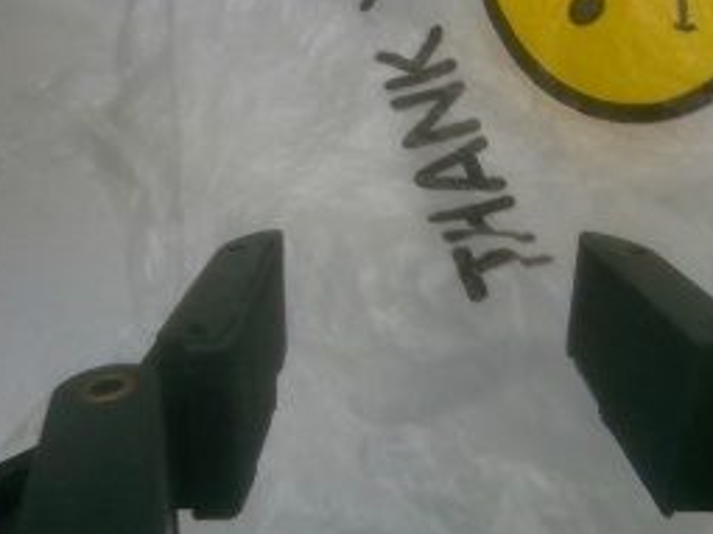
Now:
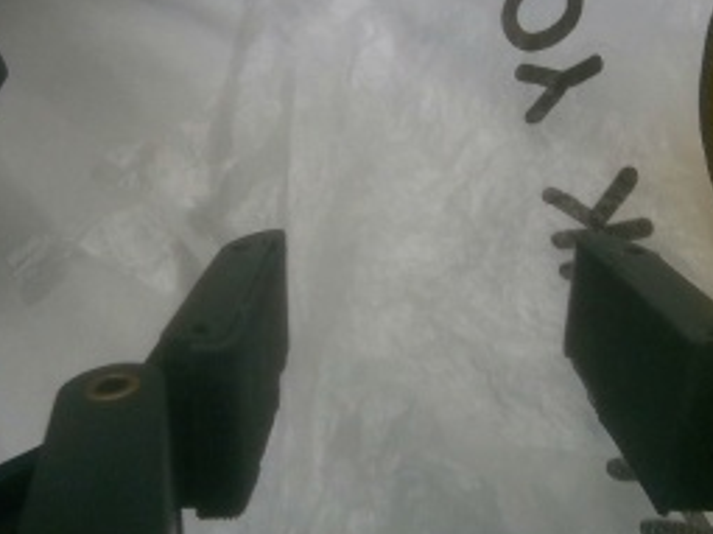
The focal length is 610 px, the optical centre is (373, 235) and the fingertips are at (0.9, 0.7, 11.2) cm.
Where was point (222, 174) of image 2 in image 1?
[124, 81]
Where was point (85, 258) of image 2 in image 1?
[17, 154]
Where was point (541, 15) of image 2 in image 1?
out of view
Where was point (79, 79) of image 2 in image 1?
out of view
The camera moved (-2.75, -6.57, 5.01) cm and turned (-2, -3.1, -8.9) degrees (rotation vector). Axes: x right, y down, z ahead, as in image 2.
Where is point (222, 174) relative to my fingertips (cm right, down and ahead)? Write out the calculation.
Same point in image 1: (124, 81)
Lens distortion: small
With the camera's turn undone = (124, 81) rotated by (2, 3.1, 8.9) degrees = (187, 27)
Shift in y = 27 − 174 = -147 px
Pixels from centre = 27 − 235 = -208 px
Depth = (focal length × move down − pixels from centre × move ahead) ÷ shift = (610 × (-6.57) − (-208) × 5.01) ÷ (-147) = (-4007.7 − (-1042.08)) ÷ (-147) = -2965.62 ÷ (-147) = 20.2 cm
Right of the camera = (x − centre x) × depth ÷ focal length = (222 − 373) × 20.2 ÷ 610 = -5.0 cm
Down from the camera = (y − centre y) × depth ÷ focal length = (174 − 235) × 20.2 ÷ 610 = -2.0 cm
From the fingertips = (right, down, depth) − fingertips = (-5.0, -2.0, 20.2) − (0.9, 0.7, 11.2) = (-5.9, -2.7, 9.0) cm
Between the fingers? no
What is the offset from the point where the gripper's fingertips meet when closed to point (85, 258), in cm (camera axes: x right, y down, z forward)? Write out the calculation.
Same point in image 1: (17, 154)
Lens distortion: small
With the camera's turn undone = (17, 154) rotated by (2, 3.1, 8.9) degrees = (75, 84)
Shift in y = 84 − 258 = -174 px
Pixels from centre = 84 − 235 = -151 px
Depth = (focal length × move down − pixels from centre × move ahead) ÷ shift = (610 × (-6.57) − (-151) × 5.01) ÷ (-174) = (-4007.7 − (-756.51)) ÷ (-174) = -3251.19 ÷ (-174) = 18.7 cm
Right of the camera = (x − centre x) × depth ÷ focal length = (85 − 373) × 18.7 ÷ 610 = -8.8 cm
Down from the camera = (y − centre y) × depth ÷ focal length = (258 − 235) × 18.7 ÷ 610 = 0.7 cm
From the fingertips = (right, down, depth) − fingertips = (-8.8, 0.7, 18.7) − (0.9, 0.7, 11.2) = (-9.7, 0.0, 7.5) cm
Between the fingers? no
